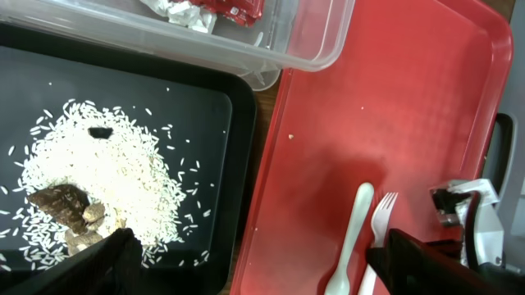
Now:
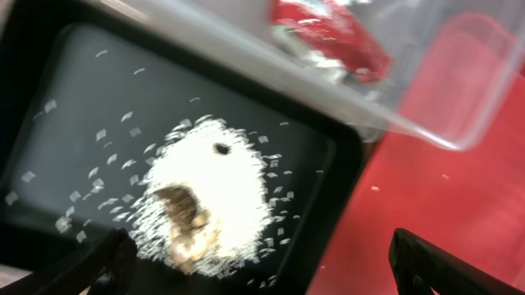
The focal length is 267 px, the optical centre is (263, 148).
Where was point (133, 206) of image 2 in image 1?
[13, 219]
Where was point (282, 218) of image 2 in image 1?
[195, 191]
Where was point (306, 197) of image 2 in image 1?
[217, 163]
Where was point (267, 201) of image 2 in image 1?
[172, 177]
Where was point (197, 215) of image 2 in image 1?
[85, 211]
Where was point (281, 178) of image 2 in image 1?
[180, 149]
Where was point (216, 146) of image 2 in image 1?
[93, 131]
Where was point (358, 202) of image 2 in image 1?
[275, 155]
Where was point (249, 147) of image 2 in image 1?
[132, 125]
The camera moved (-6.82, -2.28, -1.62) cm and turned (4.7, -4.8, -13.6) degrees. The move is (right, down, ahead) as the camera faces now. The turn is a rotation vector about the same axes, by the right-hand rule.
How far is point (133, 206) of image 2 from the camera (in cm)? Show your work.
In image 1: (13, 219)
Lens distortion: small
With the camera's turn undone = (13, 219) rotated by (-4.7, 4.8, 13.6) degrees = (37, 181)
Shift in x = 37 - 133 = -96 px
Pixels from centre = 37 - 263 = -226 px
Depth = (focal length * move right - pixels from centre * move ahead) / shift = (267 * (-6.82) - (-226) * (-1.62)) / (-96) = (-1820.94 - 366.12) / (-96) = -2187.06 / (-96) = 22.8 cm
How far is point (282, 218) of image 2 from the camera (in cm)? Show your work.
In image 1: (195, 191)
Lens distortion: small
With the camera's turn undone = (195, 191) rotated by (-4.7, 4.8, 13.6) degrees = (207, 198)
Shift in x = 207 - 282 = -75 px
Pixels from centre = 207 - 263 = -56 px
Depth = (focal length * move right - pixels from centre * move ahead) / shift = (267 * (-6.82) - (-56) * (-1.62)) / (-75) = (-1820.94 - 90.72) / (-75) = -1911.66 / (-75) = 25.5 cm
